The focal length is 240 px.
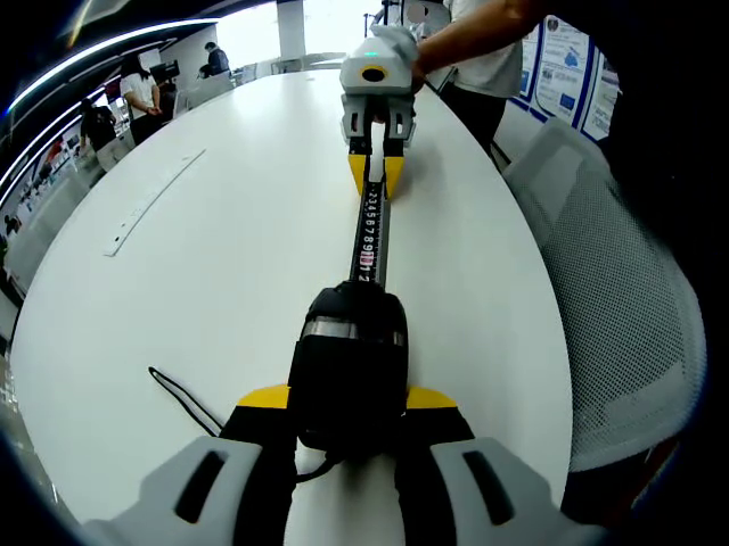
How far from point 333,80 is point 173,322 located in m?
1.226

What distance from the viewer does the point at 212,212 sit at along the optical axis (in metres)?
0.257

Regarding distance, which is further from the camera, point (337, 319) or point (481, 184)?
point (481, 184)

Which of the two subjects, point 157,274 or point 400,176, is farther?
point 400,176

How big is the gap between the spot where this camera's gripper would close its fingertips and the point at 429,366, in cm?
6.7

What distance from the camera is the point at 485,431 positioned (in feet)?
0.420

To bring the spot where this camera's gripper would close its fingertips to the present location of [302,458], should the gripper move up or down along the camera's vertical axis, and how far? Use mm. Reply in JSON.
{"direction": "down", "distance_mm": 60}

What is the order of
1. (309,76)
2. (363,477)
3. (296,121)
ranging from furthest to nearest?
1. (309,76)
2. (296,121)
3. (363,477)

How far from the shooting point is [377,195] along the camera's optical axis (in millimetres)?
255

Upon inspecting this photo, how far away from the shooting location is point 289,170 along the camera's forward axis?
30.9cm

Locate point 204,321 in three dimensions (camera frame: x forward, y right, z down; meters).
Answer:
(0.174, -0.130, 0.039)

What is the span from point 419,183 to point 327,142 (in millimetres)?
185

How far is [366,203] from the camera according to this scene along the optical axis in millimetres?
249

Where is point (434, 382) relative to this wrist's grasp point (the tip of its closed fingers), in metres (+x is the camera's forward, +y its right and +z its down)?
(0.037, 0.052, 0.017)

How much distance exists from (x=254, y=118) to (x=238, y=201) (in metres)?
0.410

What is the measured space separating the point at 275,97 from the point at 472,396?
98.1 centimetres

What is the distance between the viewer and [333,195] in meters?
0.271

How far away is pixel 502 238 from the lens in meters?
0.239

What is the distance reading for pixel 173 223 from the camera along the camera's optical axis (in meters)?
0.248

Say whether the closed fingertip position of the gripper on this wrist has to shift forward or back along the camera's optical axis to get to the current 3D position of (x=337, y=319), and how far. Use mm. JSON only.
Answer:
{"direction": "back", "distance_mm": 26}

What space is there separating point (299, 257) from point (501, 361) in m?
0.198

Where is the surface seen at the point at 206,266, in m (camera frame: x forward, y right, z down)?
(0.207, -0.150, -0.009)

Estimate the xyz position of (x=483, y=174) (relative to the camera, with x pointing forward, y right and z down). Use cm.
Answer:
(32.5, 20.4, -16.4)

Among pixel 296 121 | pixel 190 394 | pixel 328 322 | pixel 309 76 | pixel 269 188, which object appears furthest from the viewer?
pixel 309 76

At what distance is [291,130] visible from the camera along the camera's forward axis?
1.356 feet

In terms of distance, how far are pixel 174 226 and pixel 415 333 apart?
310mm
